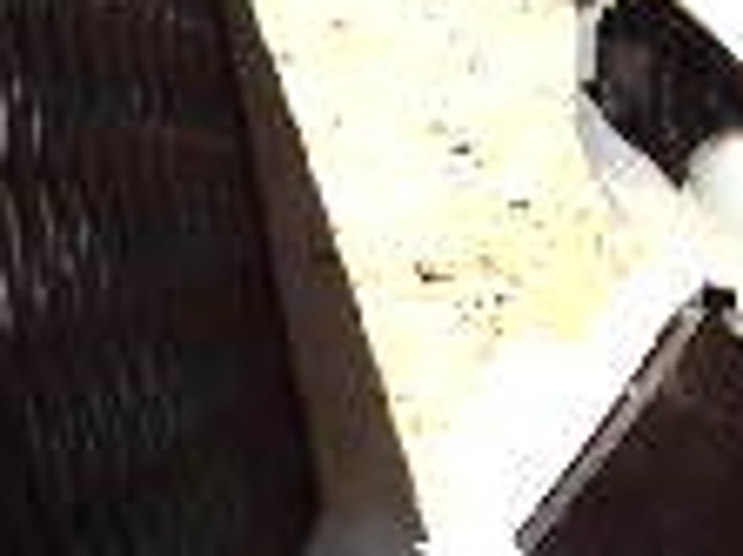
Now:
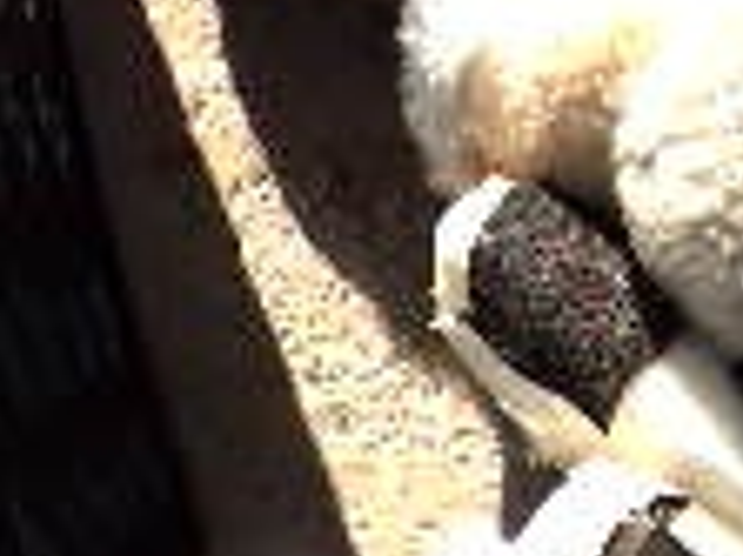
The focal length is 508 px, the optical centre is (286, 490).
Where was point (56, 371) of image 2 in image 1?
[247, 386]
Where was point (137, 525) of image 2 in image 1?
[281, 488]
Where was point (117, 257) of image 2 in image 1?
[281, 315]
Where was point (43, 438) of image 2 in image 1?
[238, 425]
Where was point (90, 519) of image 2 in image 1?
[256, 478]
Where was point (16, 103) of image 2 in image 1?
[229, 217]
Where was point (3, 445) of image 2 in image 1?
[219, 426]
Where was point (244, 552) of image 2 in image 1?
[345, 518]
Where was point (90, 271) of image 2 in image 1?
[266, 324]
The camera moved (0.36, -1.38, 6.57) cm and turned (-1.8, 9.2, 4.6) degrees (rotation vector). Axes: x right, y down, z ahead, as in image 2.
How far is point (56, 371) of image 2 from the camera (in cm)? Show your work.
Same point in image 1: (247, 386)
Lens distortion: too large to triangulate
Depth ~ 9.4 cm
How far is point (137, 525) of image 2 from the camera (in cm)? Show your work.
Same point in image 1: (281, 488)
Lens distortion: small
Corrected for the turn = (281, 488) rotated by (1.8, -9.2, -4.6) degrees = (198, 476)
Shift in x = 198 - 137 = 61 px
Pixels from centre = 198 - 286 = -88 px
Depth = (focal length * move right - pixels from centre * move ahead) / shift = (508 * 0.36 - (-88) * 6.57) / 61 = (182.88 - (-578.16)) / 61 = 761.04 / 61 = 12.5 cm
